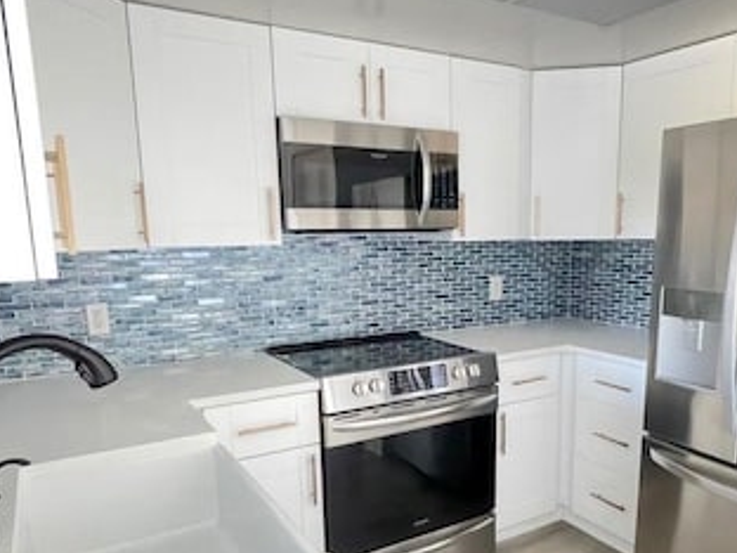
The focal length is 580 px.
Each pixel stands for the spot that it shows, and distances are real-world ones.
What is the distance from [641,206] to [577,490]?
1.32 meters

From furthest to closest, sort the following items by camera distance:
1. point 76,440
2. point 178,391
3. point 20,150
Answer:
point 178,391 > point 76,440 > point 20,150

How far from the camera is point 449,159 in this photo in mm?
2521

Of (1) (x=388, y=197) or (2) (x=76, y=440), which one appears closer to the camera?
(2) (x=76, y=440)

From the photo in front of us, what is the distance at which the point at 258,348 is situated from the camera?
2.55m

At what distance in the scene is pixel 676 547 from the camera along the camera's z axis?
1.78 meters

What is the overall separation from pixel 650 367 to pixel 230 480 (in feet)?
4.58

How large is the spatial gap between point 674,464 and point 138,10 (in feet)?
7.54

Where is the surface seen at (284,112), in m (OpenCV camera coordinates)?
(-0.28, -0.58, 2.30)

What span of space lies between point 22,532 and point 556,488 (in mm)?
2187

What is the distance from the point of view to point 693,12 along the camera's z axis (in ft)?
6.64

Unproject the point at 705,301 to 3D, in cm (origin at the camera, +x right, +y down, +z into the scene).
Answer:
(104, 8, 165)

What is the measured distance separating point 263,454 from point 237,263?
874 millimetres

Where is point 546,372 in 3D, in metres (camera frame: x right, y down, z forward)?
(0.81, 0.43, 2.47)

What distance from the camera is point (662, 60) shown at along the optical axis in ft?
7.81

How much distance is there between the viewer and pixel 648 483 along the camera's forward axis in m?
1.89

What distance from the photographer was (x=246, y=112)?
2.25 m

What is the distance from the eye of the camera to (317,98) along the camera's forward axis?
7.68 ft

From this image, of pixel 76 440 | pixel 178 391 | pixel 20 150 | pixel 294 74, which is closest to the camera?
pixel 20 150

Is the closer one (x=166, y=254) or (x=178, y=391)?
(x=178, y=391)

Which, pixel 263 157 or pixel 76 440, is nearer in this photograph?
pixel 76 440

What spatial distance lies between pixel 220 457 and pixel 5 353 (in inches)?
22.4

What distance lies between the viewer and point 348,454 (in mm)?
2051
